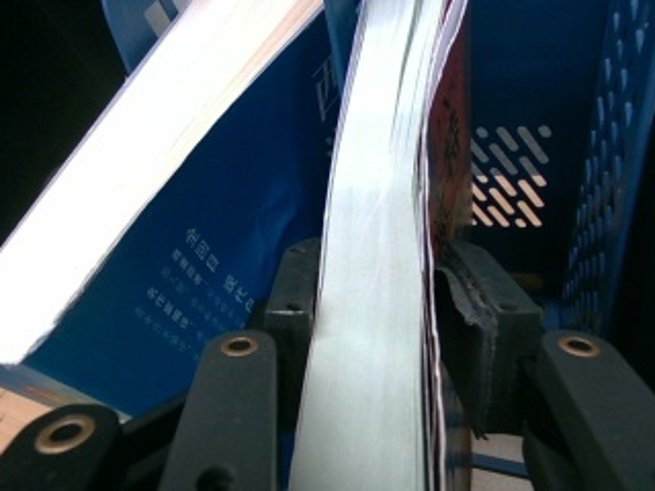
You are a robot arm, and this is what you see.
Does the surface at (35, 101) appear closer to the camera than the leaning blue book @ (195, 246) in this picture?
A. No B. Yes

A.

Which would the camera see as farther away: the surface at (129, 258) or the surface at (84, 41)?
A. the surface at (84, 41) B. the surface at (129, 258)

A.

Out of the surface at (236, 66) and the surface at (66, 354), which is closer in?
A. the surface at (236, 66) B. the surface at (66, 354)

B.

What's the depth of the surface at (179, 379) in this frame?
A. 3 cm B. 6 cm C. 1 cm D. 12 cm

D.

